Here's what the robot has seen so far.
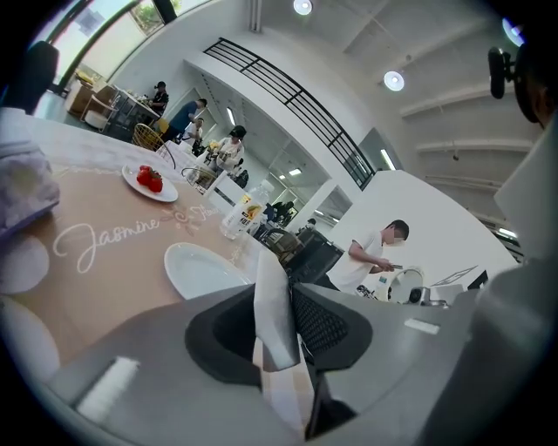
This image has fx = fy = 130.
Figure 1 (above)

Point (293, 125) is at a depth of 8.7 ft.
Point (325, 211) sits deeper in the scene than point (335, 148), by 4.2 ft.
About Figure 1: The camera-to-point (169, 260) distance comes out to 0.5 ft.
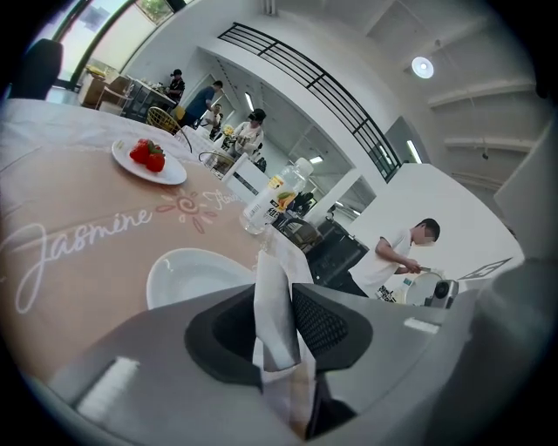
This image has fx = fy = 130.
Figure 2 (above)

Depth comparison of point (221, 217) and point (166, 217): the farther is point (221, 217).
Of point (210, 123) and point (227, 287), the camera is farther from point (210, 123).
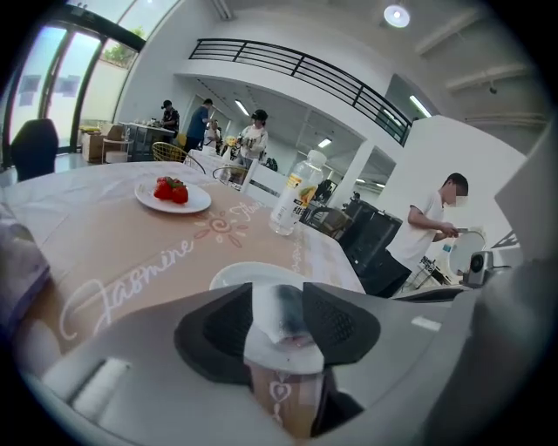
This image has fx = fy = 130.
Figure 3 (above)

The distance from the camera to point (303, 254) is 0.9 ft.
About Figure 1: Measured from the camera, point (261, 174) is 16.0 ft away.
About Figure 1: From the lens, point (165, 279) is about 0.4 ft away.
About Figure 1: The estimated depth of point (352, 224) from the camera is 9.3 ft.
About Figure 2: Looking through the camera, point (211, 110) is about 7.9 ft away.
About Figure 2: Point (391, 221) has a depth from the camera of 7.0 ft.
